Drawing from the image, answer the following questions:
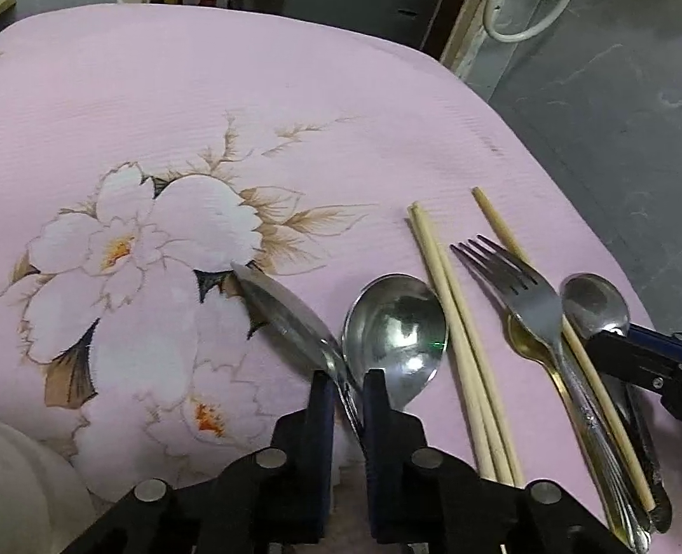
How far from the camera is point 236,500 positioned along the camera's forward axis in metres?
0.066

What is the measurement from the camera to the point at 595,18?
0.528 metres

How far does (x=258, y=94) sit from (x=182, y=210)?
0.353ft

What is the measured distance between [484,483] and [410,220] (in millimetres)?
135

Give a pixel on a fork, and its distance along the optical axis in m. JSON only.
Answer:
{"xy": [526, 293], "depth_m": 0.154}

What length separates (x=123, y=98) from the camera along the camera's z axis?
18.5 centimetres

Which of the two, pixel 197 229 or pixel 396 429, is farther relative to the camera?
pixel 197 229

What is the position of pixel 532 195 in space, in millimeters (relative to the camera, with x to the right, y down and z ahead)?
(125, -54, 229)

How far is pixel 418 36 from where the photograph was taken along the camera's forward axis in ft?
3.532

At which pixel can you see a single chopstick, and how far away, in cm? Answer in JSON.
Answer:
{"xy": [497, 230], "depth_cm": 19.6}

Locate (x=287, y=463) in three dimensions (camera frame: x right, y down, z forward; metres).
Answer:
(-0.012, 0.041, 0.078)

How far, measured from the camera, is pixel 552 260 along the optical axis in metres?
0.193

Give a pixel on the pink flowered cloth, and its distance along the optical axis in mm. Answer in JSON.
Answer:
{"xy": [151, 109], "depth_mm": 185}

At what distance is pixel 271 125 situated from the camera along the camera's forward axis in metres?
0.201

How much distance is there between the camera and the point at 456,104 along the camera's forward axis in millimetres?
282

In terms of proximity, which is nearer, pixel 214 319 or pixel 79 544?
pixel 79 544

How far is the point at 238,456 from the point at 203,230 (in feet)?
0.288

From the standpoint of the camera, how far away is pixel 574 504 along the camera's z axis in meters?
0.058

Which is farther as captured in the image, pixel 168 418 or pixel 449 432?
pixel 449 432
